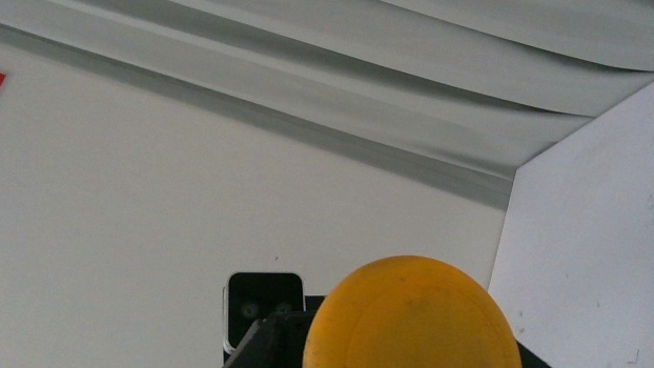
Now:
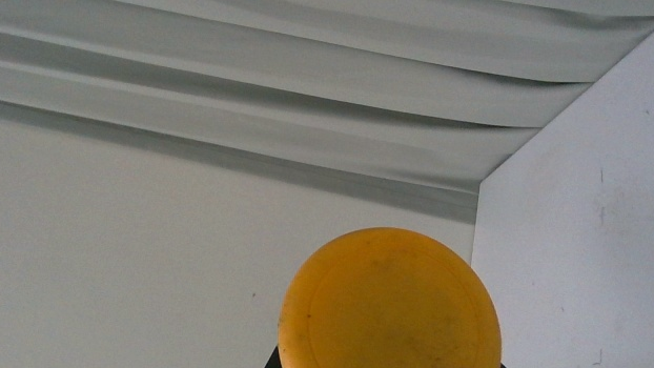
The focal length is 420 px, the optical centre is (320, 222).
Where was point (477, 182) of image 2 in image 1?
[514, 168]
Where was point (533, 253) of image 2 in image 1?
[570, 246]
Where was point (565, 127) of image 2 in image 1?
[623, 118]
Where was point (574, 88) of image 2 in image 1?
[640, 78]
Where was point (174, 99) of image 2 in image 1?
[216, 51]
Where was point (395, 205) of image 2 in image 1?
[427, 183]
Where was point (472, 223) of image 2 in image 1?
[504, 209]
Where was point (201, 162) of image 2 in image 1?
[234, 120]
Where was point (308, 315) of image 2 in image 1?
moved
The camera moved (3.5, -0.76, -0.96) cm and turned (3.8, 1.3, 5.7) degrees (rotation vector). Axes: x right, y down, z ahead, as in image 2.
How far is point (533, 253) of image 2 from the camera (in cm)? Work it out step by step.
Same point in image 1: (570, 246)
Lens distortion: small
Corrected for the turn = (570, 246) rotated by (-3.8, -1.3, -5.7) degrees = (561, 249)
Parallax in x = 561 - 533 = 28 px
Pixels from centre = 561 - 320 = 241 px
Depth = (focal length * move right - pixels from centre * move ahead) / parallax = (420 * 3.5 - 241 * (-0.96)) / 28 = (1470 - (-231.36)) / 28 = 1701.36 / 28 = 60.8 cm
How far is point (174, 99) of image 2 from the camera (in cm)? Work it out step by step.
Same point in image 1: (216, 51)
Lens distortion: small
Corrected for the turn = (216, 51) rotated by (-3.8, -1.3, -5.7) degrees = (194, 93)
Parallax in x = 194 - 174 = 20 px
Pixels from centre = 194 - 320 = -126 px
Depth = (focal length * move right - pixels from centre * move ahead) / parallax = (420 * 3.5 - (-126) * (-0.96)) / 20 = (1470 - 120.96) / 20 = 1349.04 / 20 = 67.5 cm
